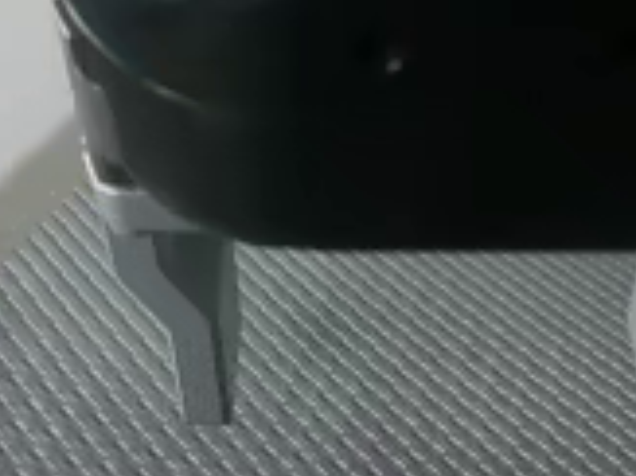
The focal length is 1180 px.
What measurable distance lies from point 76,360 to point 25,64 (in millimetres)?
1090

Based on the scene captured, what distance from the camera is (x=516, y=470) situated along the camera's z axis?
65.9cm

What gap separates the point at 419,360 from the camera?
0.747 metres

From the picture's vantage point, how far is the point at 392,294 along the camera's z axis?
816mm

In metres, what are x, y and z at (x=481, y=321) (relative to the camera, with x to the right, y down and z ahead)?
(0.110, 0.056, 0.793)

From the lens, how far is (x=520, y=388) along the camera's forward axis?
729 mm

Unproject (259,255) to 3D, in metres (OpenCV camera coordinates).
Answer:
(-0.042, 0.013, 0.849)

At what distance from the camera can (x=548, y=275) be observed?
85.7 centimetres

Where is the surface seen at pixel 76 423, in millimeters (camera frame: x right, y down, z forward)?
(-137, 105, 667)

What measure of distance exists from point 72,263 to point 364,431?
0.259 metres

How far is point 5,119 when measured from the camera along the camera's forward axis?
1.780 meters

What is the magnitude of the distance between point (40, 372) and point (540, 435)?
0.980ft

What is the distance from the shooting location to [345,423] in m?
0.684

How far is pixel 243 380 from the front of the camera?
0.715 meters

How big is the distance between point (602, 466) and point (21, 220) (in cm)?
45.1

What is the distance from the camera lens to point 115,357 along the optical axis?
0.728 m
